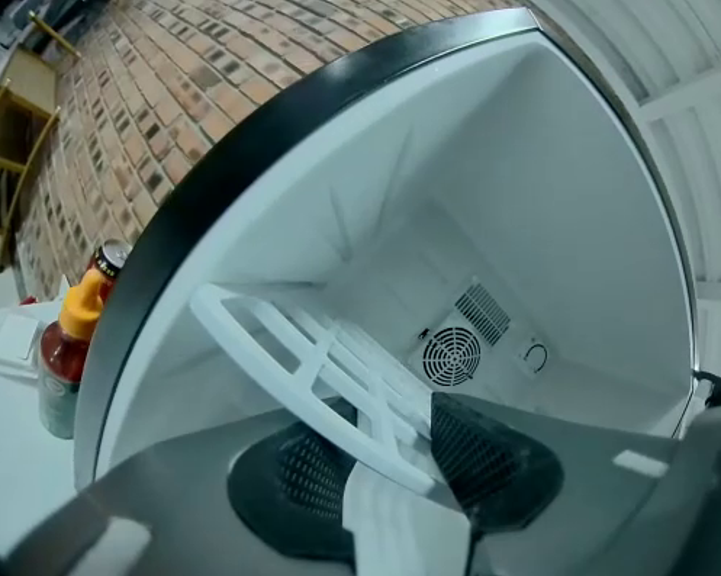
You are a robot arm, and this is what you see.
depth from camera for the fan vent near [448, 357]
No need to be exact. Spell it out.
twenty-five centimetres
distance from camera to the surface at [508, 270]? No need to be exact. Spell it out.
twenty-four centimetres
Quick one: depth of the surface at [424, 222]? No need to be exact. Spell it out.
twenty-six centimetres
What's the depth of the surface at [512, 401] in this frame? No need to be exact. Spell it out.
twenty-six centimetres
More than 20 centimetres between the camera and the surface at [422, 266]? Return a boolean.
true
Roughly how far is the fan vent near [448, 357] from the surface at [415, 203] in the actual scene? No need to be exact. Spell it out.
twenty centimetres
